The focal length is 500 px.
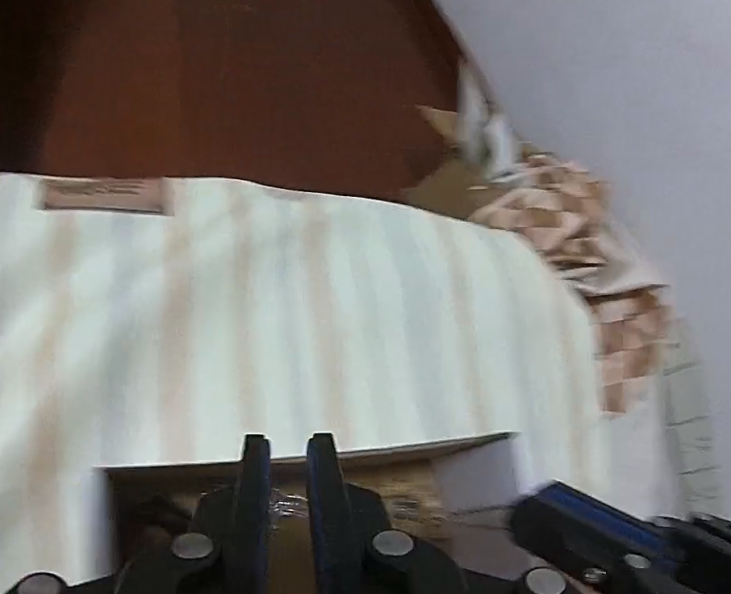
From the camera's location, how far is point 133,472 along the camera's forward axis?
0.147 metres

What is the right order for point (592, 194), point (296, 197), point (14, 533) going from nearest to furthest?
point (14, 533)
point (296, 197)
point (592, 194)

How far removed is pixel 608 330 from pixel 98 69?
41.14 inches

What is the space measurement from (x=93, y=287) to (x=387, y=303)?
6.51 inches

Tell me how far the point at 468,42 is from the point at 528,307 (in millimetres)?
1136

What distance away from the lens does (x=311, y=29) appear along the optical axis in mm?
1123

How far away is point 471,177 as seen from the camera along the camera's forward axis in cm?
77.5

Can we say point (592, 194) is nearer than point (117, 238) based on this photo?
No

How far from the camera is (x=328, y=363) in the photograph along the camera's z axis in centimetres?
26.4

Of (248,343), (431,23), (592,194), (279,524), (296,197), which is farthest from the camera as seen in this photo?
(431,23)

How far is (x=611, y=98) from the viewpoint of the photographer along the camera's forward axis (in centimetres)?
83.8

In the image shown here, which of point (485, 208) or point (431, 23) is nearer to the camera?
point (485, 208)

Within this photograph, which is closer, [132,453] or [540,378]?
[132,453]

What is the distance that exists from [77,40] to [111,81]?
0.162 meters

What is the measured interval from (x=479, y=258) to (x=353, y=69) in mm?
944

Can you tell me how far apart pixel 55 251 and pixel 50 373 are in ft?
0.218

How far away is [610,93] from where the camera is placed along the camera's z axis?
0.838 m

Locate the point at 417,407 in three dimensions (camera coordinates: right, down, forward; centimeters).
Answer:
(3.1, 6.2, 27.6)

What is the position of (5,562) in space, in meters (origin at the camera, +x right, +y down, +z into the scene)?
(-0.151, 0.116, 0.148)

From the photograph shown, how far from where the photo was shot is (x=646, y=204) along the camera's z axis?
797 millimetres

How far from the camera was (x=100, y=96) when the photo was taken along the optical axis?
78.9cm

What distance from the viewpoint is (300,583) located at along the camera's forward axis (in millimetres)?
207

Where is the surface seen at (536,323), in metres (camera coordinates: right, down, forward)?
(0.122, 0.017, 0.336)
